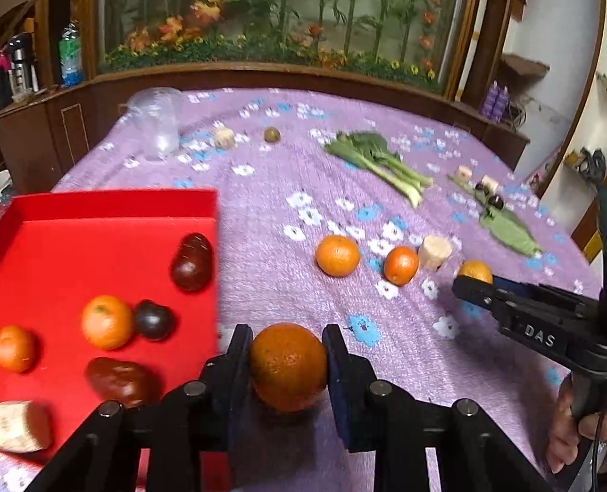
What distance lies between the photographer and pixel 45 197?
198mm

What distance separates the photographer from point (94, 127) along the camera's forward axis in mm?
1063

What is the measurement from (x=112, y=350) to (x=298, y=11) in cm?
141.1

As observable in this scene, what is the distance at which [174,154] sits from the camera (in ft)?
1.166

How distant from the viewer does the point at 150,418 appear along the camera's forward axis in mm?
65

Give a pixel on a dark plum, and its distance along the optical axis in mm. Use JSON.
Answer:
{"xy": [153, 320], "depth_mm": 160}

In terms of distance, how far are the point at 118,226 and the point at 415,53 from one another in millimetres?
1557

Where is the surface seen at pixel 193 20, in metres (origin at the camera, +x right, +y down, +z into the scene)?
(-0.452, -0.980, 0.900)

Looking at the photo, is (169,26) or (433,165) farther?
(169,26)

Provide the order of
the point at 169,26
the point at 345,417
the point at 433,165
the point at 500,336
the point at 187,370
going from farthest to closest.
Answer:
the point at 169,26 > the point at 433,165 > the point at 500,336 > the point at 187,370 > the point at 345,417

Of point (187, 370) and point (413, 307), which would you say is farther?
point (413, 307)

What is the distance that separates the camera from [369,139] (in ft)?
1.434

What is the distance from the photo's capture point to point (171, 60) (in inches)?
39.20

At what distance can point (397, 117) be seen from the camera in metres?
0.629

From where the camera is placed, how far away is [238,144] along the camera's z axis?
1.308 ft

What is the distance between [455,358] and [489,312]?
7.6 centimetres

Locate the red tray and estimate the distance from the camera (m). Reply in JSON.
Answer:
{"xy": [52, 203], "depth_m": 0.205}

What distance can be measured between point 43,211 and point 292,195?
0.277 m

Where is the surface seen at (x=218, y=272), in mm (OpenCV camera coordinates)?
(-68, 21, 226)
